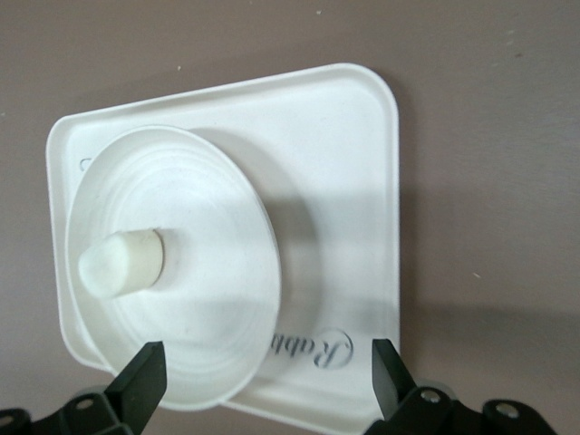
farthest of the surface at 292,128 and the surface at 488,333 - the surface at 292,128
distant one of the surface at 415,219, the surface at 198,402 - the surface at 198,402
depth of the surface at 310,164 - 8.3 inches
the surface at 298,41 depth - 8.4 inches
